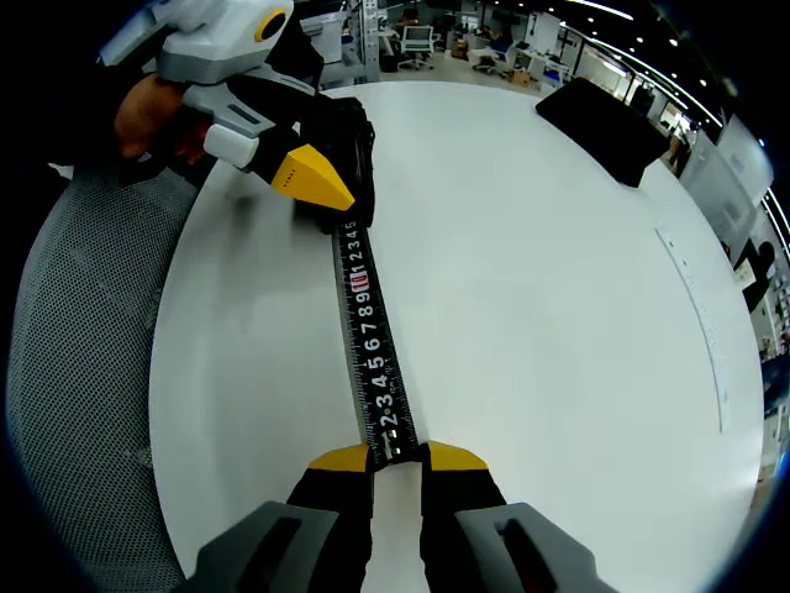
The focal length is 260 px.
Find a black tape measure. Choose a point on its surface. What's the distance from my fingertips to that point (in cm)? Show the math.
Where the fingertips would meet: pixel (406, 433), depth ~ 12.5 cm
Black tape measure: pixel (377, 382), depth ~ 11.7 cm
Forward = object depth - fingertip depth = 11.7 - 12.5 = -0.8 cm
Right of the fingertips ~ -1.4 cm
Down from the fingertips ~ -3.0 cm
Distance = sqrt(forward**2 + right**2 + down**2) = sqrt((-0.8)**2 + (-1.4)**2 + (-3.0)**2) = 3.4 cm
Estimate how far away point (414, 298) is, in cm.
15.8
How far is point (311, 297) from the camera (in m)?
0.162
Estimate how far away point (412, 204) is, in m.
0.190
